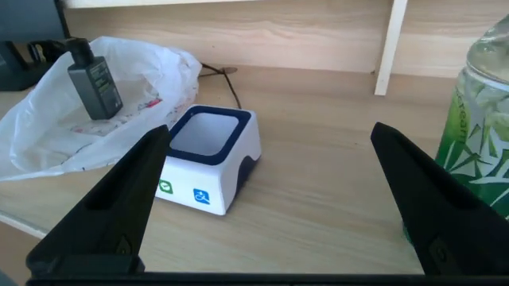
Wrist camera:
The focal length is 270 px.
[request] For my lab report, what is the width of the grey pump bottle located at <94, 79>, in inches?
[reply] ~2.5in
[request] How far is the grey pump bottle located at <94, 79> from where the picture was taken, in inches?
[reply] ~17.6in
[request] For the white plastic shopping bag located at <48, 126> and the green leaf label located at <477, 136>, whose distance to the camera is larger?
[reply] the white plastic shopping bag
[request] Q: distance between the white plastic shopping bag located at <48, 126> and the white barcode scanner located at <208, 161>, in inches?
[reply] ~13.2in
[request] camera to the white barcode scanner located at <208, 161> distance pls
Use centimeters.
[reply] ~26.7cm
